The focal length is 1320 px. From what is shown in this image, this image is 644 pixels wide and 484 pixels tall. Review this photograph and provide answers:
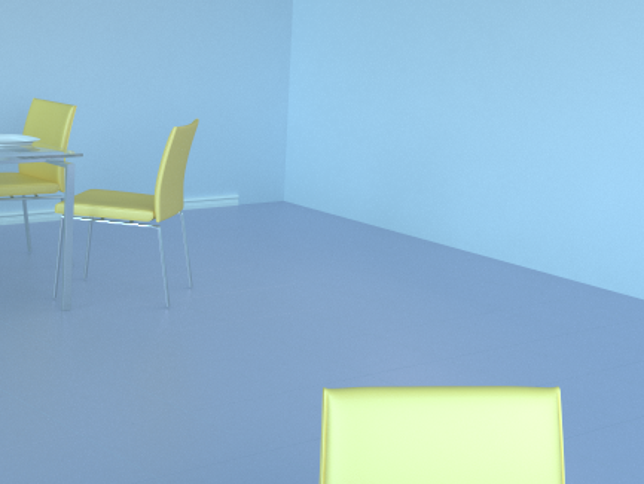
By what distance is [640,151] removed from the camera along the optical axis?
558cm

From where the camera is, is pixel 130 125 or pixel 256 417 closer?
pixel 256 417

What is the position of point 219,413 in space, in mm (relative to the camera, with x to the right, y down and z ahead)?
(-299, 497, 3930)

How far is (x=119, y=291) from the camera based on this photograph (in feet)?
17.6

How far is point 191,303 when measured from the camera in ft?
17.2

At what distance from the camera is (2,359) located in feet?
14.3

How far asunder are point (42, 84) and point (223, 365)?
2750 mm

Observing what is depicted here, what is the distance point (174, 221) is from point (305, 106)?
1.10m

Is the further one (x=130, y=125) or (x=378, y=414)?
(x=130, y=125)

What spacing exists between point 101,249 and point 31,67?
1.08 meters

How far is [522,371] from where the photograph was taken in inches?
177

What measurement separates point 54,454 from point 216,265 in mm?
2428

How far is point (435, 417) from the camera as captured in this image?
1.87 meters

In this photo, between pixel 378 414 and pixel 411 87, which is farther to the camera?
pixel 411 87

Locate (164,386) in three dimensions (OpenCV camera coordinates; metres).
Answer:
(-0.49, 0.44, 4.16)

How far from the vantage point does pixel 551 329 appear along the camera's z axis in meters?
5.06

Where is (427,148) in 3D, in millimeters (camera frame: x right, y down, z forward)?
(538, -477, 6688)

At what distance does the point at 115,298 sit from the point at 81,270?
0.53 m

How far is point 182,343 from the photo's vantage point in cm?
465

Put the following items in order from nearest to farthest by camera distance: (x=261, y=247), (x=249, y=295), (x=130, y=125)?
(x=249, y=295), (x=261, y=247), (x=130, y=125)

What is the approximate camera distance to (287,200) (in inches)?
304

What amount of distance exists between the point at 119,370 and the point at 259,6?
11.6ft

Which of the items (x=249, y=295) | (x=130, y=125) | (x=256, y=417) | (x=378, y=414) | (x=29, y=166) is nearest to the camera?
(x=378, y=414)
